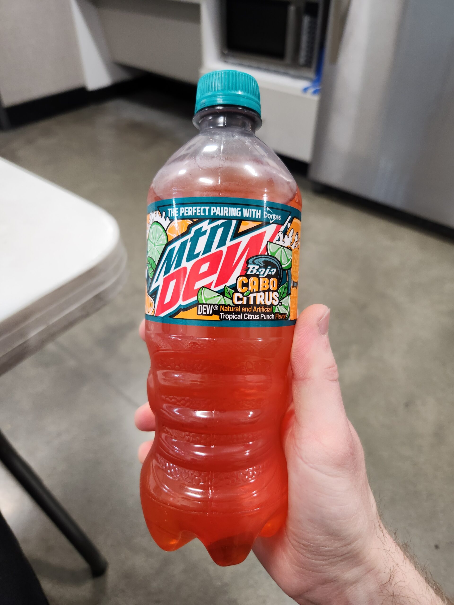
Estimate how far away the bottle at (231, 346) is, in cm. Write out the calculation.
Edges: (231, 69), (219, 565)
True size ≈ 24.0 cm
Size in pixels = √((231 - 219)² + (565 - 69)²) = 496 px
Focal length ≈ 400 px
Depth = focal length × true size / size in pixels = 400 × 24.0 / 496 = 19.4 cm
